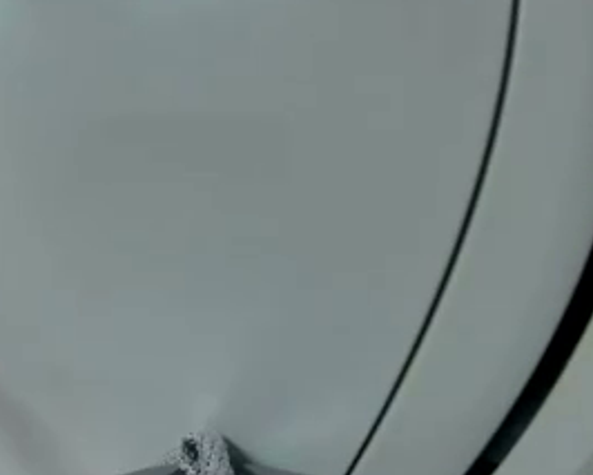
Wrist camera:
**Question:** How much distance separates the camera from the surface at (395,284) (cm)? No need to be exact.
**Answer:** 8 centimeters

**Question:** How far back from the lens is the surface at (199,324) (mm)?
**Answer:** 91 millimeters

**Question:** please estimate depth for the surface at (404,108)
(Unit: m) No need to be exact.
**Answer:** 0.07 meters

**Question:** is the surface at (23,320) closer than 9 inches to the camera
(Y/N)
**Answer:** Y

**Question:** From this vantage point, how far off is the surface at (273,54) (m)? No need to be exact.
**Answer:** 0.08 meters

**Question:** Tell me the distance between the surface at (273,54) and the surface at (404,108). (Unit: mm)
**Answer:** 32 millimeters

